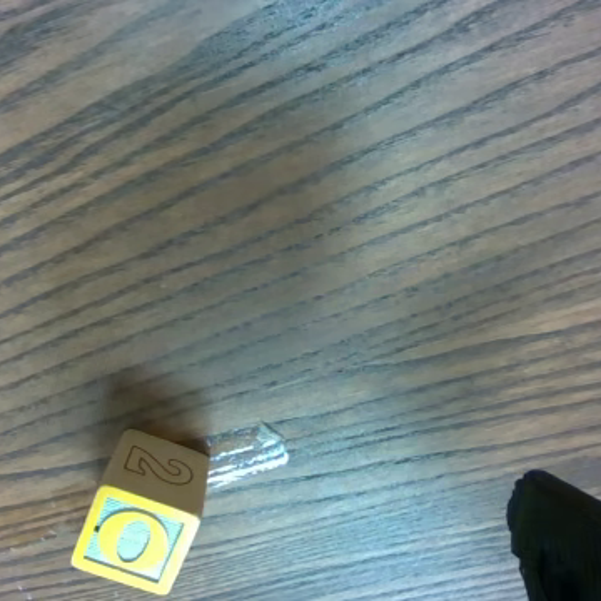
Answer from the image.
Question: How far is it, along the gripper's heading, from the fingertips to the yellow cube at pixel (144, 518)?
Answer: The yellow cube at pixel (144, 518) is 3.8 cm ahead.

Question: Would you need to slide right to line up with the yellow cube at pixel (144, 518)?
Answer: no

